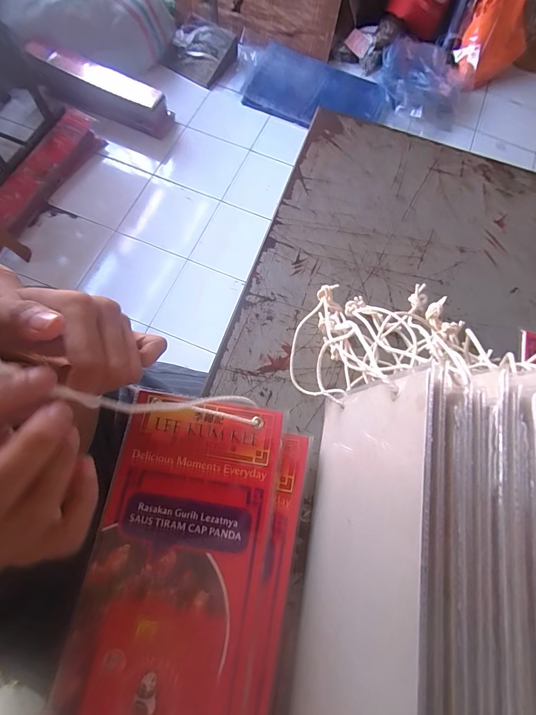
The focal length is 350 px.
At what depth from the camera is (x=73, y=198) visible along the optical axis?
1333 mm

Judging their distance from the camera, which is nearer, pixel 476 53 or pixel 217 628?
pixel 217 628

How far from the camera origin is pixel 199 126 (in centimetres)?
151.5

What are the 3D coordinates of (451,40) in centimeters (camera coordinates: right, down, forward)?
(87.8, -152.0, 166.2)

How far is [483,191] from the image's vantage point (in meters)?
0.36

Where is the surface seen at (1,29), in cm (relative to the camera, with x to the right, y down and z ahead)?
(-83.2, -102.6, 108.6)

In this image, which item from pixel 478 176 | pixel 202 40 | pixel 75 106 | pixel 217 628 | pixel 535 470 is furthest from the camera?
pixel 202 40

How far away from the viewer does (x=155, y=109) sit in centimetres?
140.6

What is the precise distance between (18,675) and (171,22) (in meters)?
2.14

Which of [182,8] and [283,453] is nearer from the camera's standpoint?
[283,453]

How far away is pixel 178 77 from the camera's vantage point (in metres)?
1.60

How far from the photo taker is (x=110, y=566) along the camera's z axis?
0.708 ft

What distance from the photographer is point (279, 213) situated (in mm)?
333

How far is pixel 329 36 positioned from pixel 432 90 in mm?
529

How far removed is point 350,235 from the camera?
328 millimetres

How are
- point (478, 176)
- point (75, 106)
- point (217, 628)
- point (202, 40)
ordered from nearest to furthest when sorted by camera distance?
point (217, 628) → point (478, 176) → point (75, 106) → point (202, 40)

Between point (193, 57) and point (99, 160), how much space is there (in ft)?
2.25

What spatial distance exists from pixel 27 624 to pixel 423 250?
0.59m

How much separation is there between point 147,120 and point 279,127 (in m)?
0.56

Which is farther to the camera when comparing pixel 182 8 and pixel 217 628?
pixel 182 8

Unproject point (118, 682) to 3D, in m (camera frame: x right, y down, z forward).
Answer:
(-0.085, 0.185, 0.197)

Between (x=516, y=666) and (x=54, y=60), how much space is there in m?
2.00

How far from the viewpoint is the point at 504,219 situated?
1.132 feet
